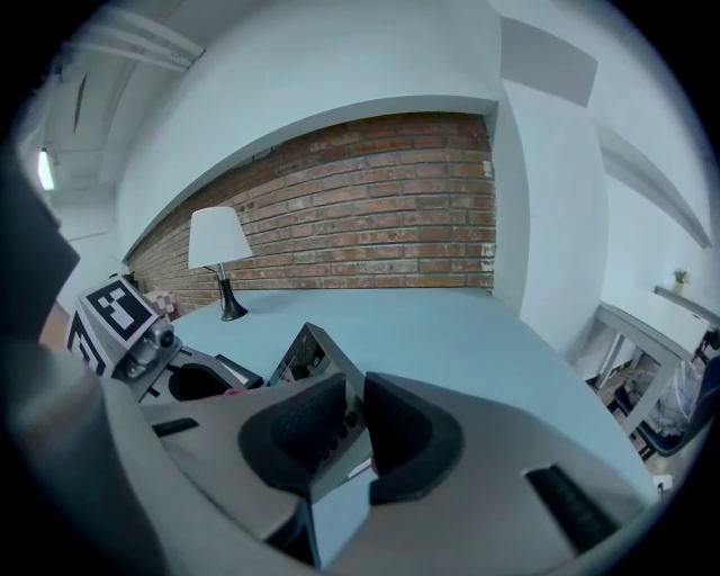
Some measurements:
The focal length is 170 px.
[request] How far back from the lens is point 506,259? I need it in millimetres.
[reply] 456 millimeters
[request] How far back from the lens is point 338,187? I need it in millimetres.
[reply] 594 millimeters
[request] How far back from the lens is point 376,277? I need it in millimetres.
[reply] 659 millimeters
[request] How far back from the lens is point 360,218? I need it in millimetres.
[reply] 611 millimeters
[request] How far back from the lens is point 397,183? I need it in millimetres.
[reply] 545 millimeters
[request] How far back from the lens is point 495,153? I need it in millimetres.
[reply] 401 millimeters
